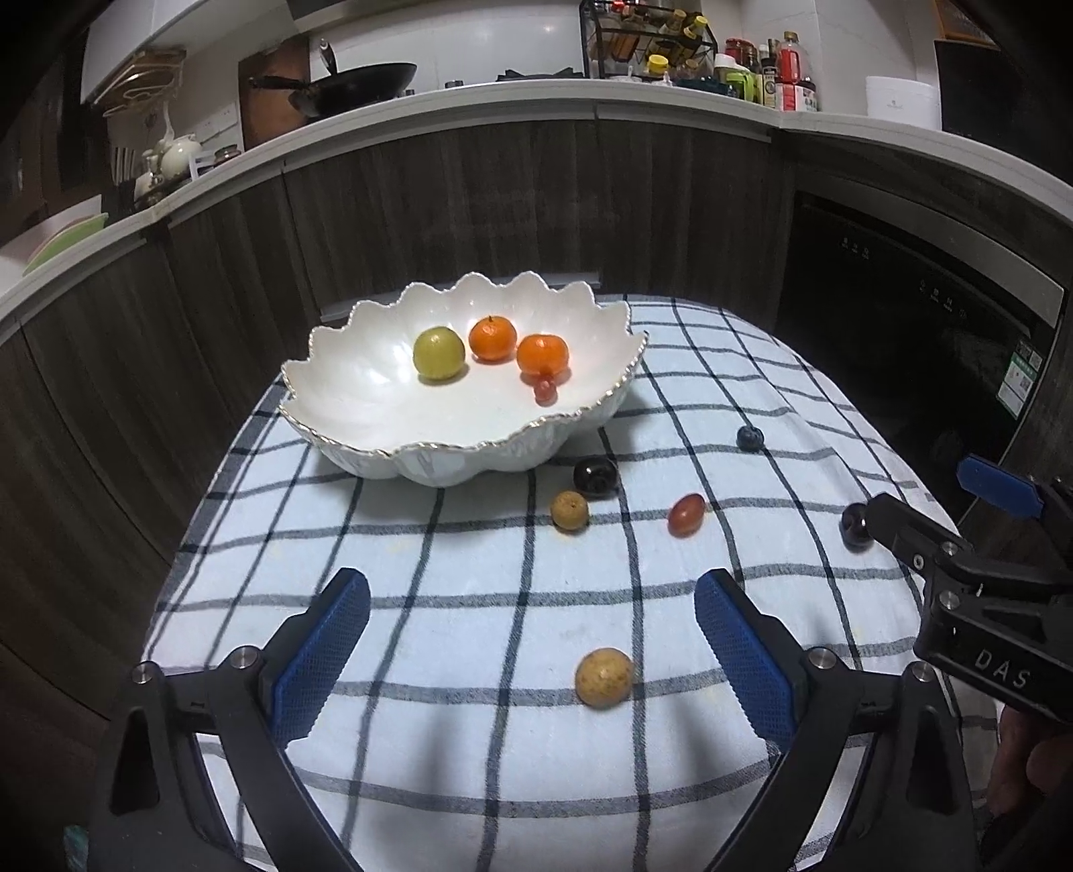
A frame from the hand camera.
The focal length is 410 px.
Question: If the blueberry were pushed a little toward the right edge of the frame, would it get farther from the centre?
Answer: Yes.

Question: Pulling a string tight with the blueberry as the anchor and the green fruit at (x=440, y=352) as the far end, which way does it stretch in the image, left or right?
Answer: Left.

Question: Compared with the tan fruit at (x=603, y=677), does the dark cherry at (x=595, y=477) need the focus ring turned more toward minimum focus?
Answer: No.

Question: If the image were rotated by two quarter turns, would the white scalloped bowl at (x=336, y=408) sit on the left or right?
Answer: Right.

